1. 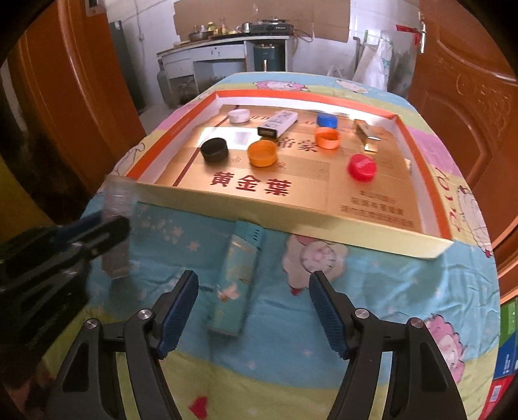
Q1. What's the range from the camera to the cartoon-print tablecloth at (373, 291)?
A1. 11.8 centimetres.

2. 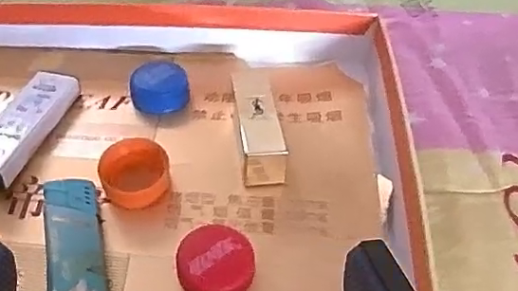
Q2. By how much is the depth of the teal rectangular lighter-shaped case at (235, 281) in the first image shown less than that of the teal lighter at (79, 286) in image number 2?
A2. 8.0 centimetres.

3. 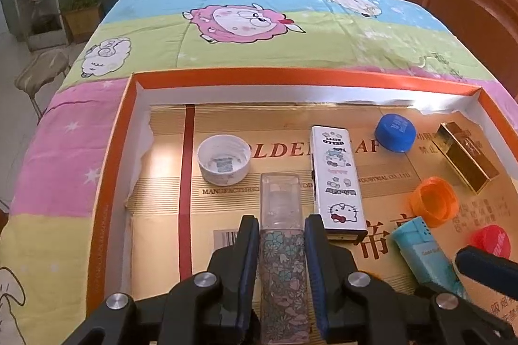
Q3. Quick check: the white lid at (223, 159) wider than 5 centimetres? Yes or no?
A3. No.

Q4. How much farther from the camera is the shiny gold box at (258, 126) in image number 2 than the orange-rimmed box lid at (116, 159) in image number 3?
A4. 11.4 centimetres.

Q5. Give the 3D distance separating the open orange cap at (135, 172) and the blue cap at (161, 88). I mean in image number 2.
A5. 5.2 centimetres.

